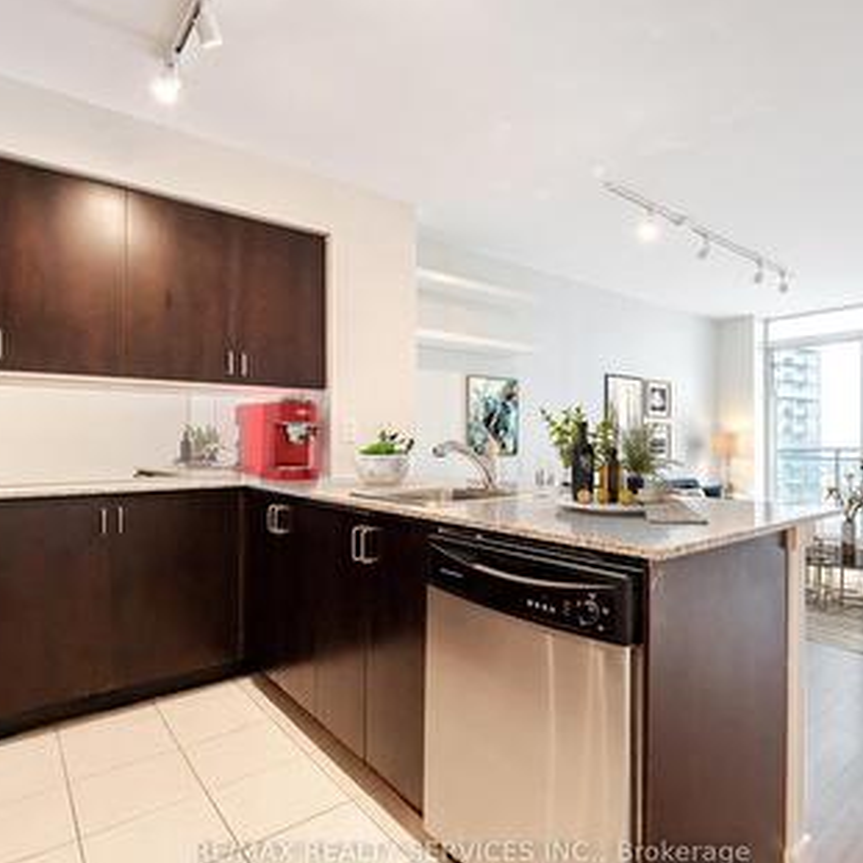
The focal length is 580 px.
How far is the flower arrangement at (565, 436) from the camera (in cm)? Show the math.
Endpoints: (564, 407), (564, 467)
Physical size: about 19.8 cm
Apparent size = 467 - 407 = 60 px
Depth = focal length * physical size / apparent size = 580 * 19.8 / 60 = 191.4 cm
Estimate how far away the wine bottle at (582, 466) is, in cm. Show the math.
Endpoints: (582, 421), (582, 502)
Physical size: about 25.6 cm
Apparent size = 502 - 421 = 81 px
Depth = focal length * physical size / apparent size = 580 * 25.6 / 81 = 183.3 cm
